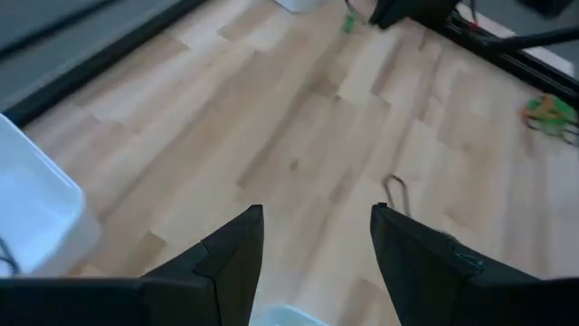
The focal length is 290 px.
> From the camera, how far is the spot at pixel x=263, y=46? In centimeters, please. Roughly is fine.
~48 cm
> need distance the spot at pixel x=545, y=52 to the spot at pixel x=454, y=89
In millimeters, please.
~348 mm
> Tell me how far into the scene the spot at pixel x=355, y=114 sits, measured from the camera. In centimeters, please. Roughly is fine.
~46 cm
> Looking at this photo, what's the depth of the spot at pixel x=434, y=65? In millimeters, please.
~571 mm
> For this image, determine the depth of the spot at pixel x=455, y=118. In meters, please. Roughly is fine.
~0.51 m
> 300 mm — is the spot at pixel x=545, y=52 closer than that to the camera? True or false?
false
